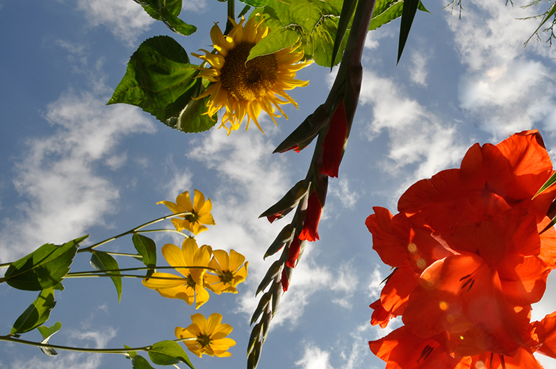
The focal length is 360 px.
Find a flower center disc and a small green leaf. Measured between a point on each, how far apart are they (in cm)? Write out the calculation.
Flower center disc: pixel (248, 73), depth ≈ 50.4 cm
Small green leaf: pixel (165, 85), depth ≈ 43.2 cm
Difference in the image plane ≈ 10.1 cm
Depth difference = 50.4 − 43.2 = 7.2 cm
Straight-line distance = √(difference in the image plane² + depth difference²) = √(10.1² + 7.2²) = 12.4 cm
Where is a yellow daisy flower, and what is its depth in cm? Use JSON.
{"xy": [249, 76], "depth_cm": 50.5}
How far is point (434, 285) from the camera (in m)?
0.189
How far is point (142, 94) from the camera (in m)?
0.423
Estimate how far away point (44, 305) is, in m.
0.350
